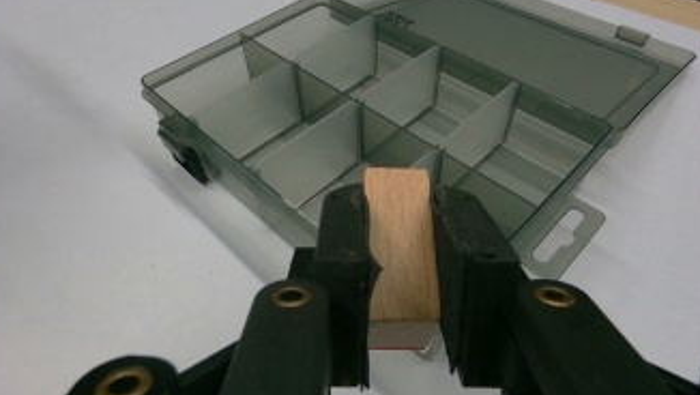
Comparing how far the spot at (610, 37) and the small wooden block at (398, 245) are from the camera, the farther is the spot at (610, 37).
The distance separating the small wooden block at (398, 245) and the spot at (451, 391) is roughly 11.4 centimetres.
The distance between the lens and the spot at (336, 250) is 6.6 centimetres.
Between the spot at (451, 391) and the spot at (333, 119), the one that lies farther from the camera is the spot at (333, 119).
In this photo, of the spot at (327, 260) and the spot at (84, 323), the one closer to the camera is the spot at (327, 260).
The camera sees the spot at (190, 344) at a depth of 18.9 centimetres.
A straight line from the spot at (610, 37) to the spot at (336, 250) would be 32.7 centimetres long.
